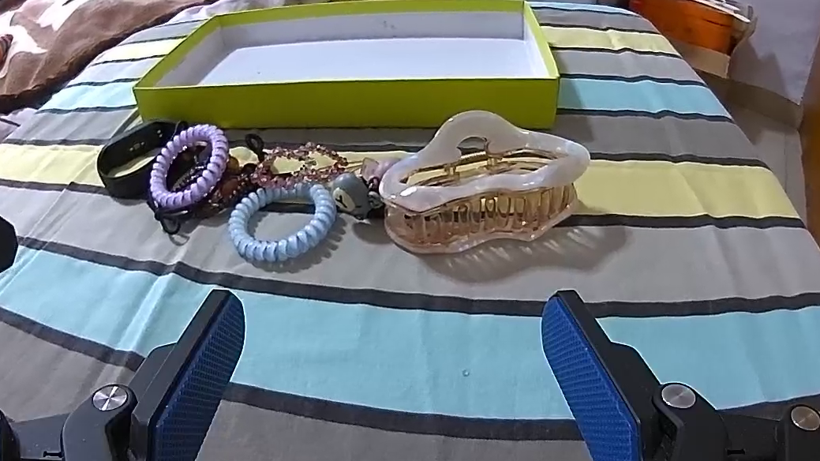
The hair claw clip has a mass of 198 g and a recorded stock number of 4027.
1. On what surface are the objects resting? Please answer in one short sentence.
The objects are resting on a striped cloth.
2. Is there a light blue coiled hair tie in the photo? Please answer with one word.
Yes
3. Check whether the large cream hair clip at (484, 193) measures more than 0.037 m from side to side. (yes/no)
yes
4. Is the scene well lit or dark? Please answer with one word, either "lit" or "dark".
Lit
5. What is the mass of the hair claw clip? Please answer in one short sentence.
The hair claw clip has a mass of 198 g.
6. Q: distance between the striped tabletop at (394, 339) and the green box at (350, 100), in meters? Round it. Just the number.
0.15
